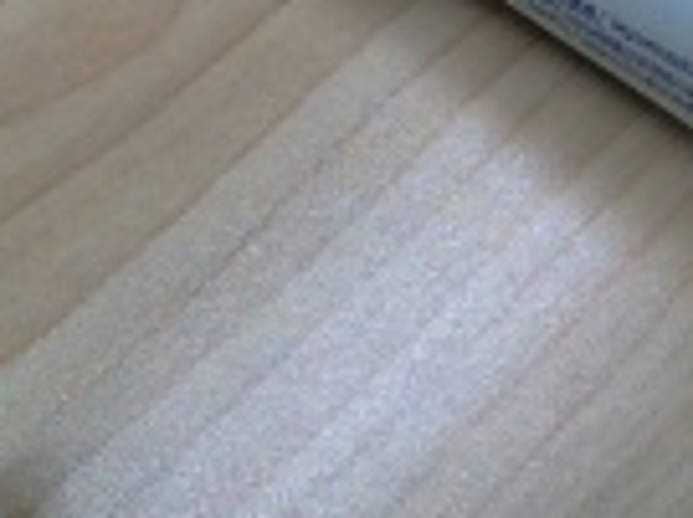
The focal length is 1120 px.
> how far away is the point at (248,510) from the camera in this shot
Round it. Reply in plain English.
It's roughly 11 centimetres from the lens.
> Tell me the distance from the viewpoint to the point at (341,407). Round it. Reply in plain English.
11 centimetres, roughly.
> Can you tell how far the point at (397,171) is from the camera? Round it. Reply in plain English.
13 centimetres.
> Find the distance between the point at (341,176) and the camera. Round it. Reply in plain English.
The camera is 13 centimetres from the point at (341,176).
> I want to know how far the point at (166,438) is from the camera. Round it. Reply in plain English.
Roughly 11 centimetres.
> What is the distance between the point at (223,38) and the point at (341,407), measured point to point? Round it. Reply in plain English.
Best guess: 5 centimetres.
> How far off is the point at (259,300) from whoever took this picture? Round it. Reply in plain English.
Maybe 12 centimetres.
